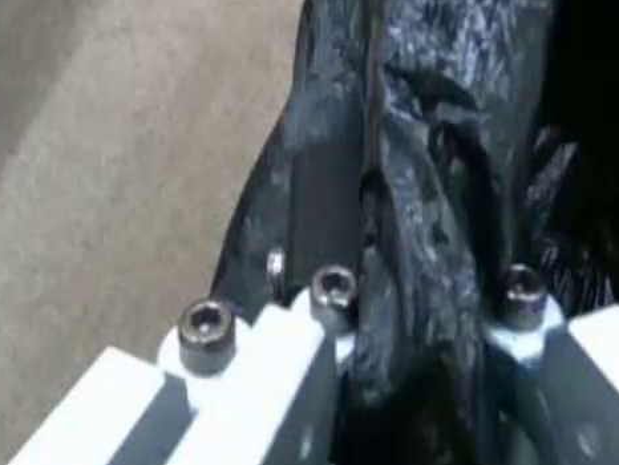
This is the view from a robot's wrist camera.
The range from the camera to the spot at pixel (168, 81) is 0.53 m.
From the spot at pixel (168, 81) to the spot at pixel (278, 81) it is 0.09 m.
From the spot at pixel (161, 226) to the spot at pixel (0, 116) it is 0.16 m.
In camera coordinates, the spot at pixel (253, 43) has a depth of 0.55 m.
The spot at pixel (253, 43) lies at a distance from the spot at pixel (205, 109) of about 0.06 m.
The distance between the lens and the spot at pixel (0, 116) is 0.52 m.
